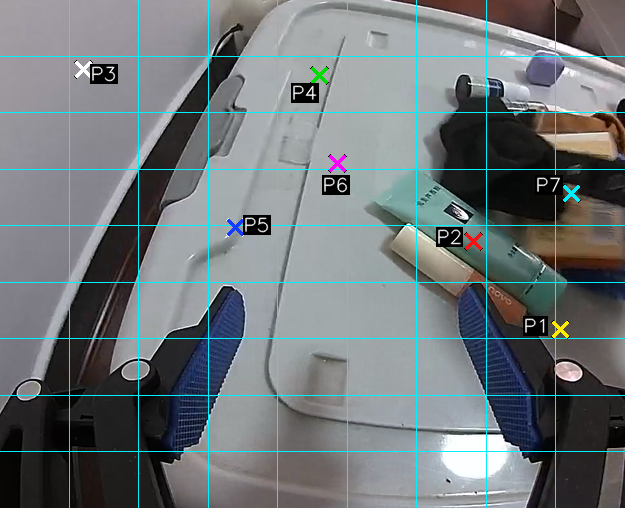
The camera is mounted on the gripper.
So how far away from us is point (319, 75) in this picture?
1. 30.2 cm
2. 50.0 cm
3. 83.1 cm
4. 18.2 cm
1
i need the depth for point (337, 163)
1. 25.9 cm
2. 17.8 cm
1
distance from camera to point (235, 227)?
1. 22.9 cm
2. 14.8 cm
1
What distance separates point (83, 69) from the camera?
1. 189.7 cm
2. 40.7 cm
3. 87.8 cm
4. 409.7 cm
2
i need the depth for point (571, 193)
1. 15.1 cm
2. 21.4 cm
2
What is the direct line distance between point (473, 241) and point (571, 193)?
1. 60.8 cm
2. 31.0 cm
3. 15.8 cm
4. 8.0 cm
4
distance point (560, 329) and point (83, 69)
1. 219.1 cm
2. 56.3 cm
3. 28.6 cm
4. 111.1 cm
2
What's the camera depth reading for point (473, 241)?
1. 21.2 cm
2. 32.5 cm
1
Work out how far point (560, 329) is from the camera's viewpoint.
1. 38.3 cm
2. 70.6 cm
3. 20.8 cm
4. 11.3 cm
3
